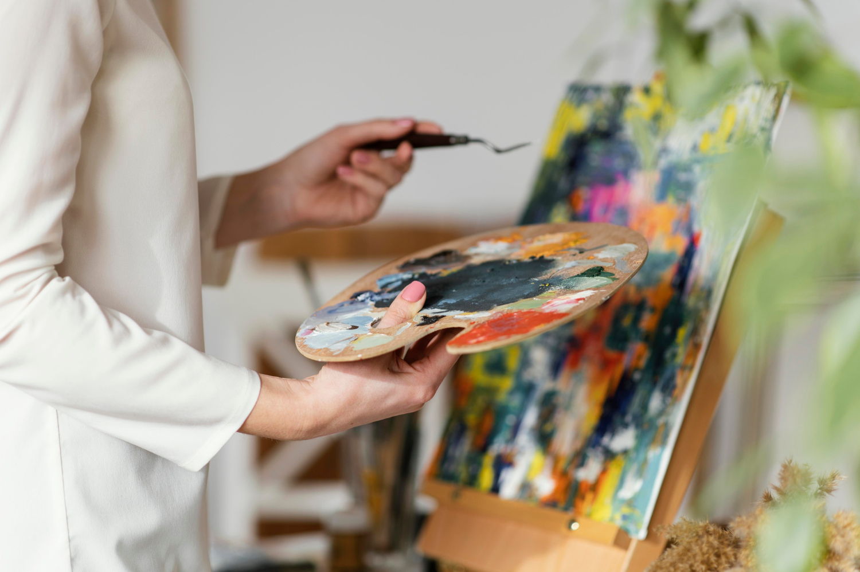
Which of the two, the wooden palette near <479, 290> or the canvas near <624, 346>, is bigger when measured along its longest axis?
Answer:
The canvas
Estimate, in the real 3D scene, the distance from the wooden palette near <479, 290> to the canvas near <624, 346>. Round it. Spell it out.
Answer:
Ten inches
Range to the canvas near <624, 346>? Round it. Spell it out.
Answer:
Forty-one inches
